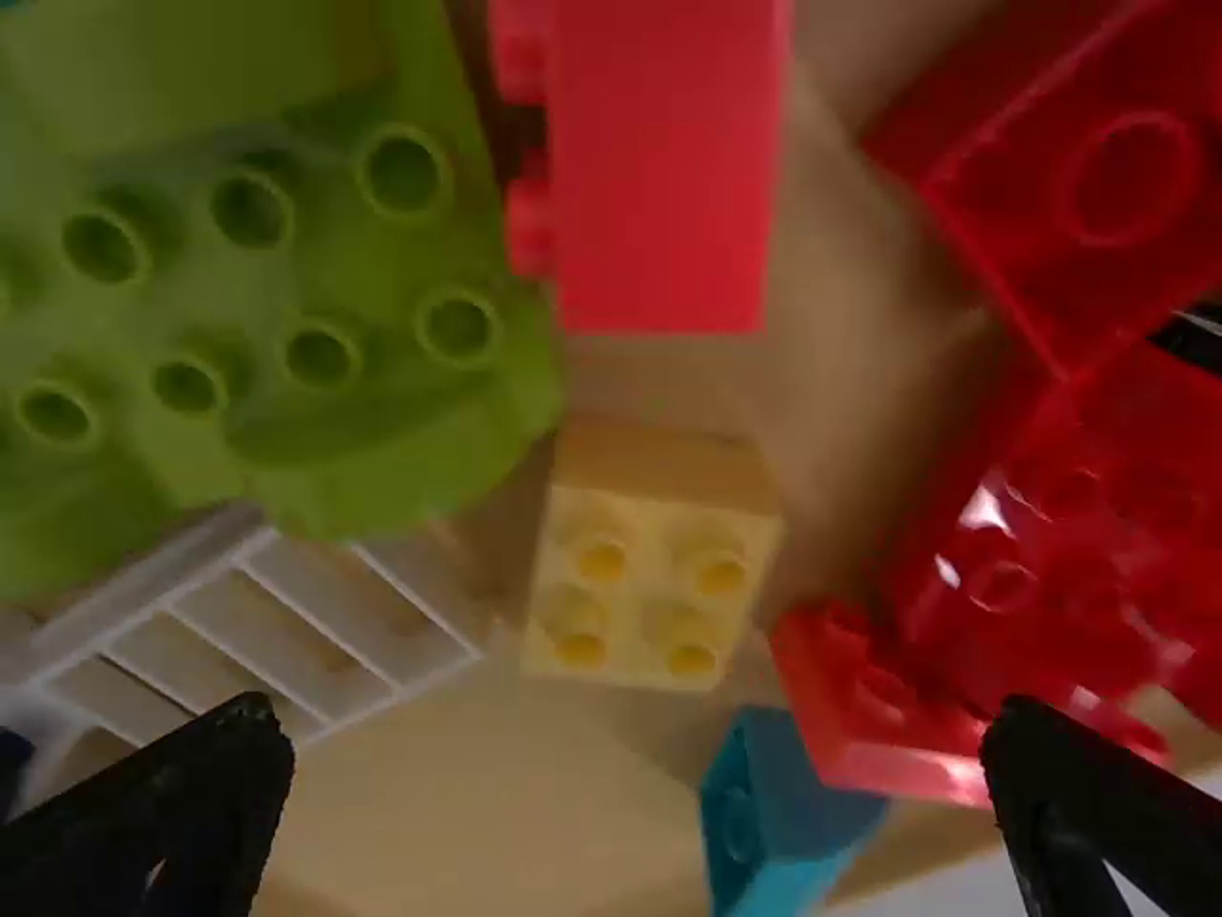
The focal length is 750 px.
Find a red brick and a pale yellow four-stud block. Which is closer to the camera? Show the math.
Red brick: pixel (661, 172), depth ~ 6.7 cm
Pale yellow four-stud block: pixel (653, 553), depth ~ 10.4 cm
Comparison: 6.7 < 10.4
Answer: red brick
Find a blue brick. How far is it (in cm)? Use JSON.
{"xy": [772, 833], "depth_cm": 13.3}
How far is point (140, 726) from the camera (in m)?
0.135
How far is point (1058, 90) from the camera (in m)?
0.075
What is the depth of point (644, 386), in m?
0.112
